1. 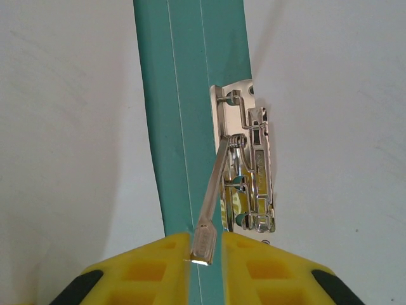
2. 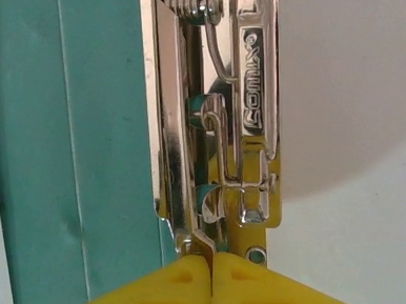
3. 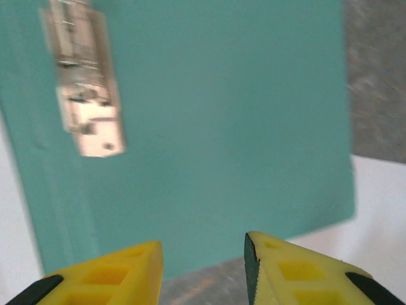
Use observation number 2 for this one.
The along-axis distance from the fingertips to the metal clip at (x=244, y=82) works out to 1.7 cm.
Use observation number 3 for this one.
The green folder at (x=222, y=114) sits 12.4 cm from the gripper's fingertips.
